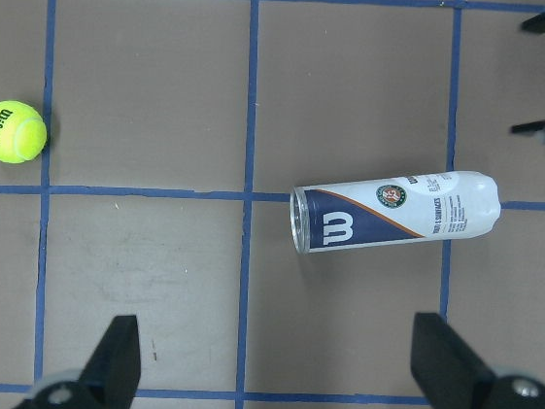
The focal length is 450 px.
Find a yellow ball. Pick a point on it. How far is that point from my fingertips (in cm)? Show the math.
Where the fingertips would meet: at (274, 325), depth ~ 15.9 cm
Yellow ball: at (12, 131), depth ~ 47.6 cm
Ahead = object depth - fingertip depth = 47.6 - 15.9 = 31.7 cm
Right of the fingertips ~ -25.3 cm
Down from the fingertips ~ -12.6 cm
Total distance = sqrt(ahead**2 + right**2 + down**2) = sqrt(31.7**2 + (-25.3)**2 + (-12.6)**2) = 42.5 cm
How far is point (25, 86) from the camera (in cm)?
53.1
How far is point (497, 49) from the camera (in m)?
0.54
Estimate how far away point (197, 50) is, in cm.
53.4
